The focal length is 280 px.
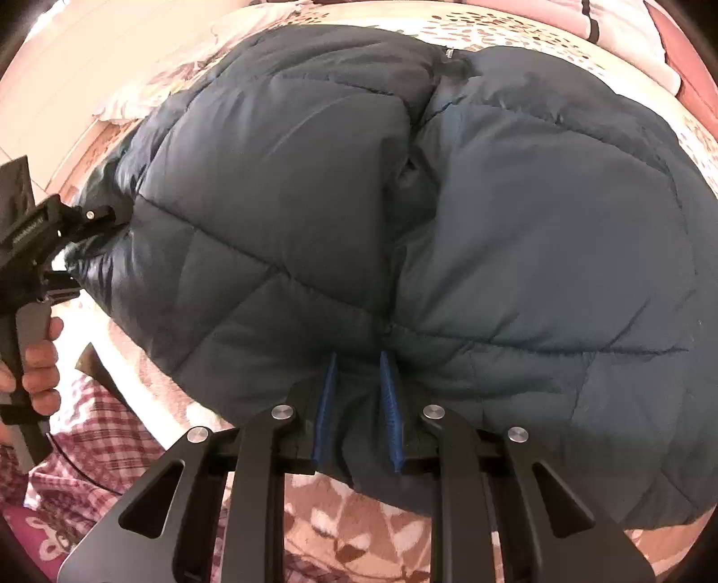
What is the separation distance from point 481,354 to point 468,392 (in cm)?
1.5

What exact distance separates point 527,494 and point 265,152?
0.15 metres

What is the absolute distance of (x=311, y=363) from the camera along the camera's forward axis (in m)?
0.11

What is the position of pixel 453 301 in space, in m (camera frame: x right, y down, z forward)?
(0.033, 0.003, 0.090)

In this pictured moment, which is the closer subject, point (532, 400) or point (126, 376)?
point (532, 400)

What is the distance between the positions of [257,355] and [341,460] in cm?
5.4

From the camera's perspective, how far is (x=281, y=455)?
60 millimetres

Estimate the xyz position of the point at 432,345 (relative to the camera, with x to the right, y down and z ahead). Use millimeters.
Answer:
(27, 19, 96)

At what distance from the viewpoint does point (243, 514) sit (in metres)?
0.04

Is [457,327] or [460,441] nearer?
[460,441]

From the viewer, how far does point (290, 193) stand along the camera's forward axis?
0.346 feet

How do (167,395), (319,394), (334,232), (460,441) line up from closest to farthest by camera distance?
(460,441) → (319,394) → (334,232) → (167,395)

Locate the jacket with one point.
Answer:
(516, 215)

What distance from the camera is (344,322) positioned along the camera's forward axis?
11.0 cm

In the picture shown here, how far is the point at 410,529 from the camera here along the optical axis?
10.6cm

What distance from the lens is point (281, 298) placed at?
4.28 inches

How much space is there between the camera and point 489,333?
8.3cm
